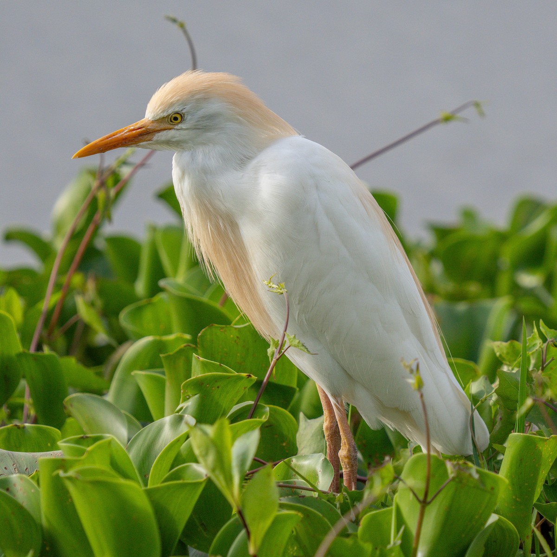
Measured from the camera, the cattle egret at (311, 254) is six hundred fifty-five millimetres away.
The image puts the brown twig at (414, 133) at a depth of seven hundred eighty-six millimetres.
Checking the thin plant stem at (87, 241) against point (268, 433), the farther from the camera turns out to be the thin plant stem at (87, 241).
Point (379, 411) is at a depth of six hundred eighty-nine millimetres.
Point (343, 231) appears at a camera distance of six hundred fifty-eight millimetres.
